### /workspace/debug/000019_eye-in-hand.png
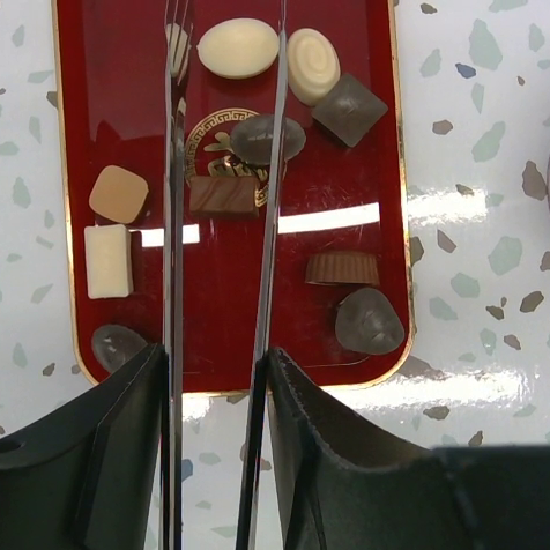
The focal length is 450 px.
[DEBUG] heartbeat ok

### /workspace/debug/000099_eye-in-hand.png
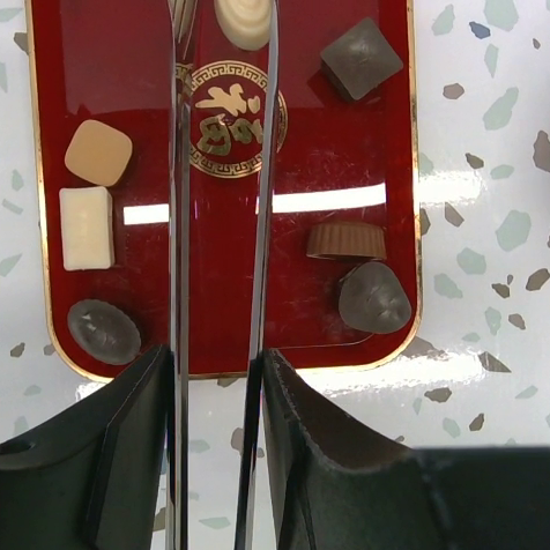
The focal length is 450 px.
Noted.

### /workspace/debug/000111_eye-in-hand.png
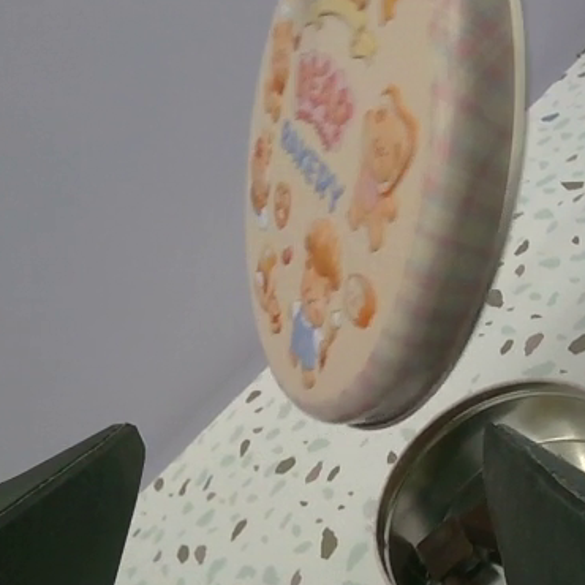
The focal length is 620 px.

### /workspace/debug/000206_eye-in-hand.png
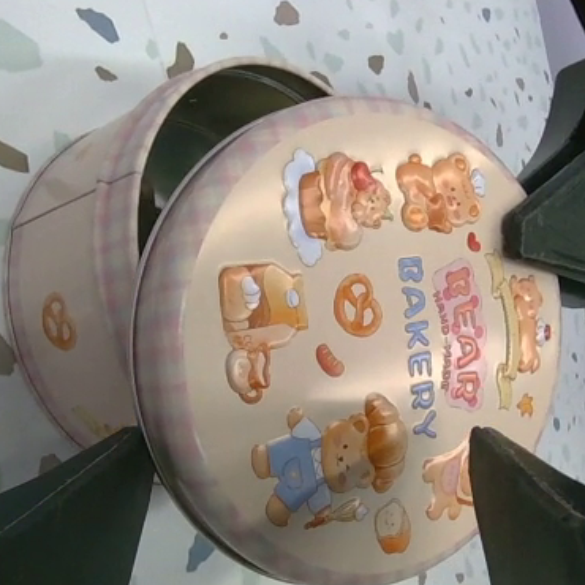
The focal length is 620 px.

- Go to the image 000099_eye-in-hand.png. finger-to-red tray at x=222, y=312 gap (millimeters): 71
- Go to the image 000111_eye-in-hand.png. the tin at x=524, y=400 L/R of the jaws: right
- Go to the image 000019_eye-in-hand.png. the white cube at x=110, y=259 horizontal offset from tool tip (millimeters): left by 56
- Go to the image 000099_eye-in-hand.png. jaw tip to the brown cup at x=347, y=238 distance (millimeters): 84
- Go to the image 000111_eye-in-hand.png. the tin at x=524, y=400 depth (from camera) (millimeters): 334
